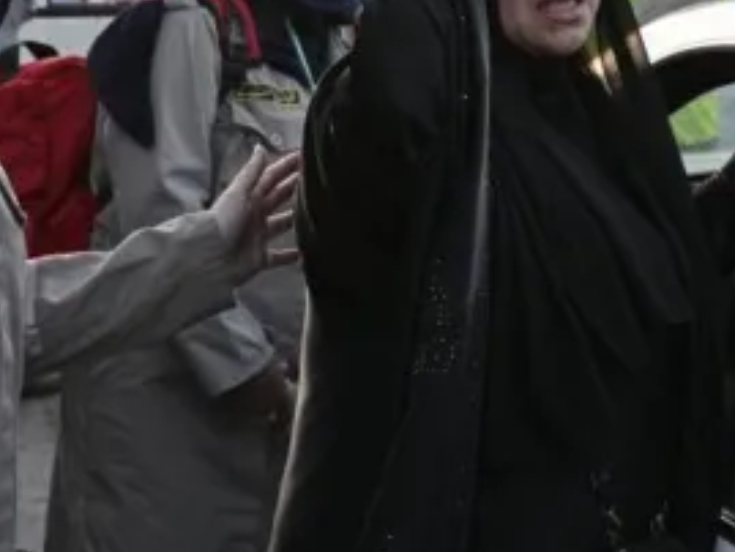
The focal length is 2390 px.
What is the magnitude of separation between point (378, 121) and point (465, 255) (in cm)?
19

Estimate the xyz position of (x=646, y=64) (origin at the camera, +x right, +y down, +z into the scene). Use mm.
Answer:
(349, -266, 3011)

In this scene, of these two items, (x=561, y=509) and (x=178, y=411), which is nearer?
(x=561, y=509)

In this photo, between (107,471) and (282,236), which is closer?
(282,236)

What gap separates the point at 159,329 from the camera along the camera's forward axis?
3167 mm

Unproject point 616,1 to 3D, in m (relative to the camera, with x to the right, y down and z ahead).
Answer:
(0.31, -0.35, 3.02)

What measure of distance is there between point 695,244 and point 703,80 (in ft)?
2.06

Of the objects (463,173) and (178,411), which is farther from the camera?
(178,411)

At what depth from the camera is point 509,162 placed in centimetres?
280

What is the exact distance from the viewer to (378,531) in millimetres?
2706

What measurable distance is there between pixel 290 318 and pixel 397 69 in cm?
165

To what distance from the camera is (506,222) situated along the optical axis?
2768 mm

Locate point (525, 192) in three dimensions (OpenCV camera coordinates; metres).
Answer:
(0.18, -0.10, 2.80)

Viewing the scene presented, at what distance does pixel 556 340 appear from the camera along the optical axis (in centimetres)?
275

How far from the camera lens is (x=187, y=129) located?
415 cm

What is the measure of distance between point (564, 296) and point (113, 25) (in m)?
1.71

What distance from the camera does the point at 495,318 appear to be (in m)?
2.75

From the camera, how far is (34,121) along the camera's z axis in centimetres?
438

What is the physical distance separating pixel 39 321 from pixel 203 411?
1.13 m

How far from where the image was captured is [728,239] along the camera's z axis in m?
3.15

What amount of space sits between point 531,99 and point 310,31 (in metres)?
1.44

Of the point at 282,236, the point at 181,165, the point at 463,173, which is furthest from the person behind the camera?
the point at 181,165

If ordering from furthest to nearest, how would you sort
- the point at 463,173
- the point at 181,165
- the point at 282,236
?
the point at 181,165, the point at 282,236, the point at 463,173
